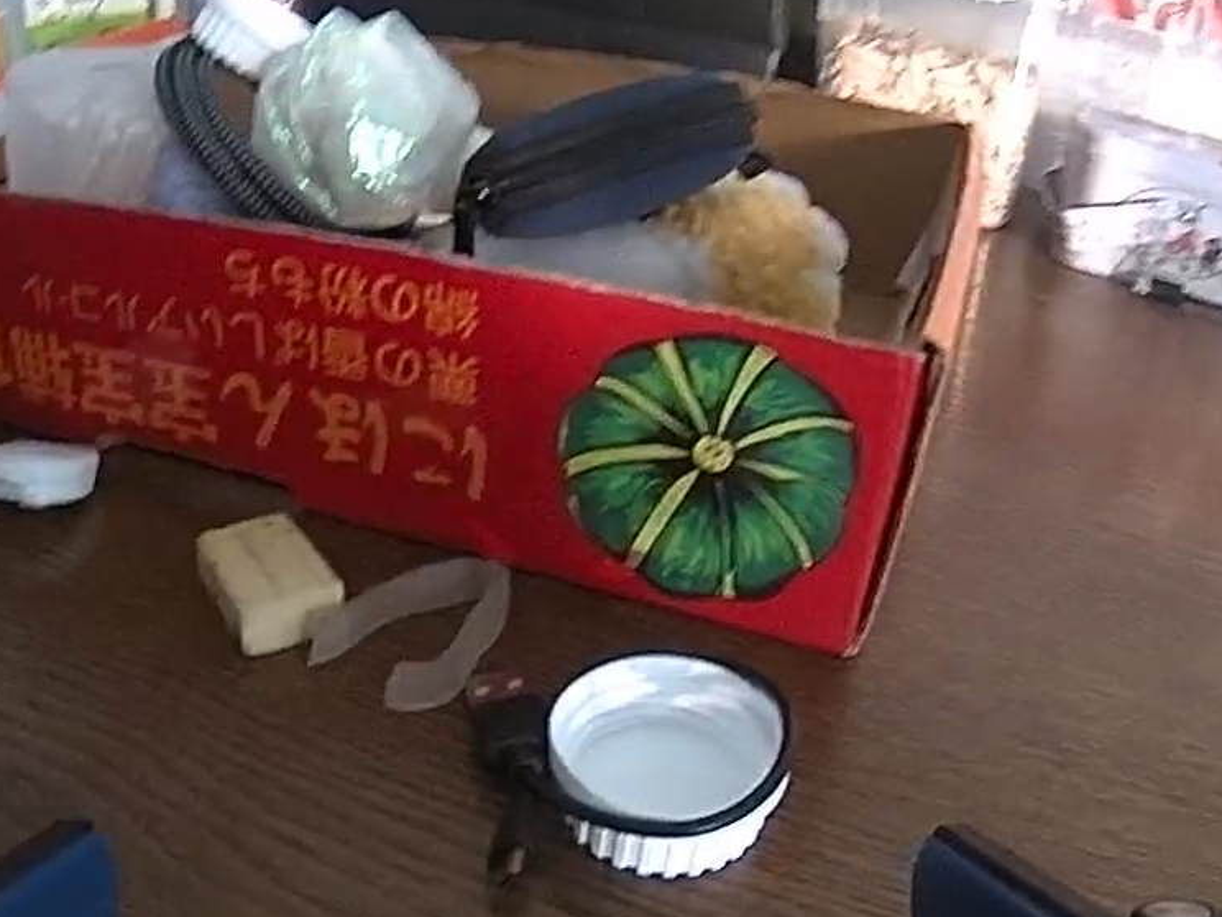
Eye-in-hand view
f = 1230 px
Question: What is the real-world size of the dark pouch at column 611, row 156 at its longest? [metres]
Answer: That's around 0.069m.

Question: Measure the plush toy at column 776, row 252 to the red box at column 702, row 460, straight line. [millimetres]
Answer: Approximately 98mm.

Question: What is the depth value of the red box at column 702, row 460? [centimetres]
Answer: Maybe 23.7cm.

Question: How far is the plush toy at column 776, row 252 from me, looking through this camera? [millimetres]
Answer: It's 308mm away.

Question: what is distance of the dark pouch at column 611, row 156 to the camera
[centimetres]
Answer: 25.8cm or so.

